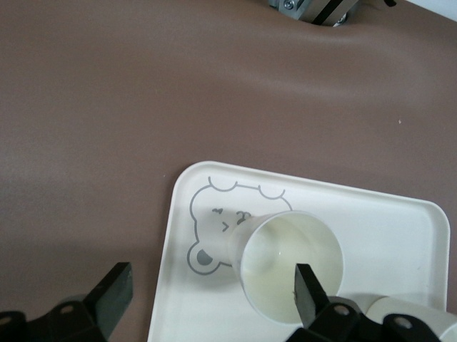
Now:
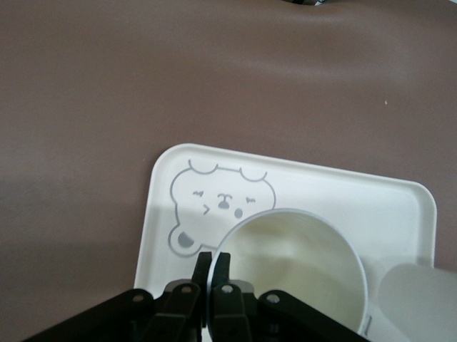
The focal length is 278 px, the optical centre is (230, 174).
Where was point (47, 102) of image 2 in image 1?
[70, 117]
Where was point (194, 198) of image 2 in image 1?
[213, 215]
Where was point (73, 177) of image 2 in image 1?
[94, 192]
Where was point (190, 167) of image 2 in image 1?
[210, 184]
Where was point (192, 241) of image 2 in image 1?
[210, 259]
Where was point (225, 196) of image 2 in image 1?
[243, 213]
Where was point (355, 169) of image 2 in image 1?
[370, 188]
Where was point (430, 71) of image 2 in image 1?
[443, 91]
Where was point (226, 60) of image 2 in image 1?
[246, 78]
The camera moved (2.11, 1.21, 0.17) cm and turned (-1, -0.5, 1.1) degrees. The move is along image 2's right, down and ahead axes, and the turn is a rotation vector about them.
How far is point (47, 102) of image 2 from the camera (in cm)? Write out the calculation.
Same point in image 1: (70, 117)
Lens distortion: small
Without the rotation = (70, 117) rotated by (1, 0.5, -1.1) degrees = (72, 115)
Shift in x = 72 - 47 = 25 px
Pixels from centre = 72 - 230 = -158 px
Depth = (focal length * move right - pixels from centre * move ahead) / shift = (278 * 2.11 - (-158) * 0.17) / 25 = (586.58 - (-26.86)) / 25 = 613.44 / 25 = 24.5 cm
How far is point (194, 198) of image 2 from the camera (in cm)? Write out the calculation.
Same point in image 1: (213, 215)
Lens distortion: small
Without the rotation = (213, 215) rotated by (1, 0.5, -1.1) degrees = (216, 210)
Shift in x = 216 - 194 = 22 px
Pixels from centre = 216 - 230 = -14 px
Depth = (focal length * move right - pixels from centre * move ahead) / shift = (278 * 2.11 - (-14) * 0.17) / 22 = (586.58 - (-2.38)) / 22 = 588.96 / 22 = 26.8 cm
